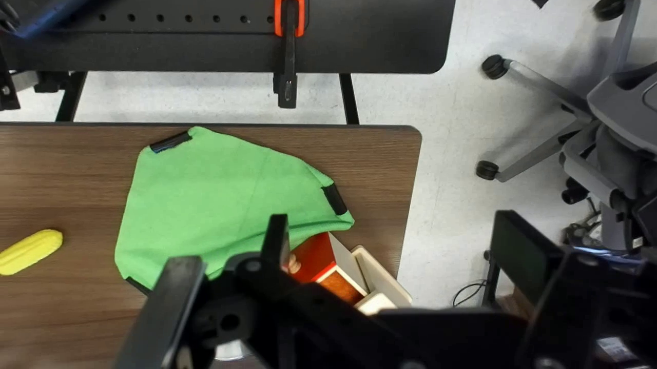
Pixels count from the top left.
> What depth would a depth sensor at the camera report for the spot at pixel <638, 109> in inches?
31.3 in or so.
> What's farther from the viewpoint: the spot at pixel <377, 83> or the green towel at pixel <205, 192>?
It's the spot at pixel <377, 83>.
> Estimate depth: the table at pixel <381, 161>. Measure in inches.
19.7 in, roughly.
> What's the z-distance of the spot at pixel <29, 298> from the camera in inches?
Roughly 20.7 in from the viewpoint.
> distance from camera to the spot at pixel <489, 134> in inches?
Somewhere near 50.7 in.
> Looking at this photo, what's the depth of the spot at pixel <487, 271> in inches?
61.8 in.
